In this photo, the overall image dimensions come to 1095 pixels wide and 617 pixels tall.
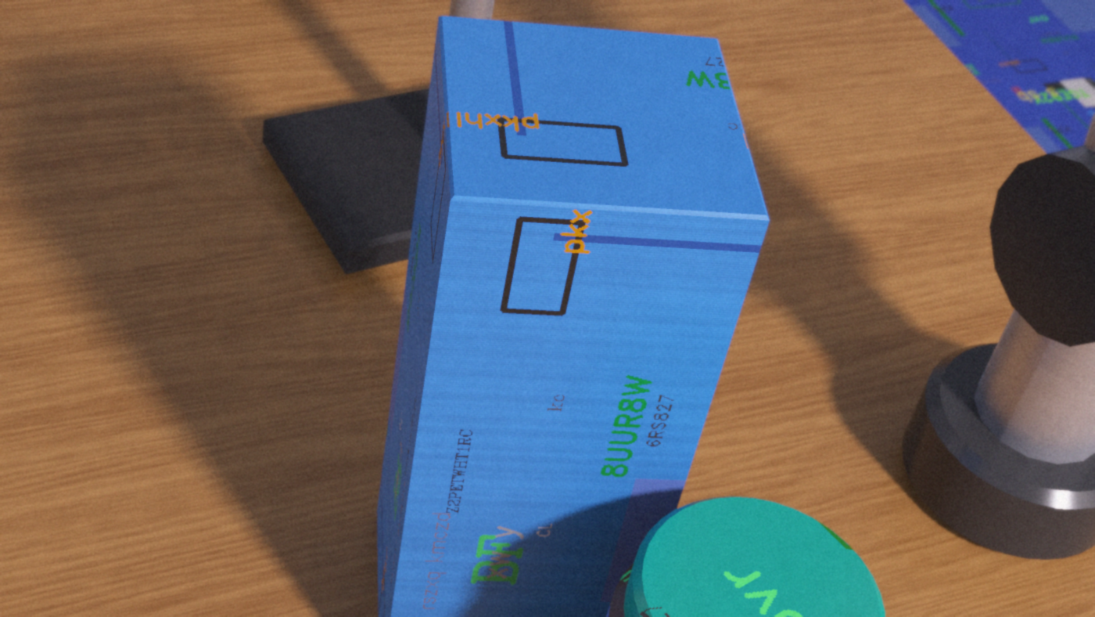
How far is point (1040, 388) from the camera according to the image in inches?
20.41

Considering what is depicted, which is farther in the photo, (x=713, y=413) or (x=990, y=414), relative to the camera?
(x=713, y=413)

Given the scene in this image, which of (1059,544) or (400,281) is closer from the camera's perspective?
(1059,544)

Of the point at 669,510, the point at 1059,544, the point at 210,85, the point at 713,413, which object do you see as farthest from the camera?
the point at 210,85

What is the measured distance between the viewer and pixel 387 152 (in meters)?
0.64

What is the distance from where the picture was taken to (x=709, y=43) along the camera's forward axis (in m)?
0.40

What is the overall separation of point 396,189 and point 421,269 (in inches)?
8.63

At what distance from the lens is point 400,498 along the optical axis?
433mm

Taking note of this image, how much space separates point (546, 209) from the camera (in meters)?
0.35

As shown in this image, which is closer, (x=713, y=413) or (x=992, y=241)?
(x=992, y=241)

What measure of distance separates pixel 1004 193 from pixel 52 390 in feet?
1.04

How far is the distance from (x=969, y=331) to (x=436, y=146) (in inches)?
12.66

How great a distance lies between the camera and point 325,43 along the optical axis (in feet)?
2.33

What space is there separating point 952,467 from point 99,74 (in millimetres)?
379

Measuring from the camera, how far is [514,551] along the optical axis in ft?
1.40

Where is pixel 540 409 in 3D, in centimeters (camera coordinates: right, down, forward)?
(-0.2, 2.5, 39.0)

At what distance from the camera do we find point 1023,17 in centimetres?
220.7

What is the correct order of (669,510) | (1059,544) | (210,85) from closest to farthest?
1. (669,510)
2. (1059,544)
3. (210,85)

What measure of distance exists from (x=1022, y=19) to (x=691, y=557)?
1971 millimetres

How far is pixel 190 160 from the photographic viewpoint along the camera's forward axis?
2.086ft

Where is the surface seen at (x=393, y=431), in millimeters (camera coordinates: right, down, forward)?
(-45, 36, 470)

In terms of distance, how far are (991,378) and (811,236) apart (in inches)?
5.48

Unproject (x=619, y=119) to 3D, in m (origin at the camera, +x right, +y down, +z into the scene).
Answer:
(0.017, -0.044, 0.372)
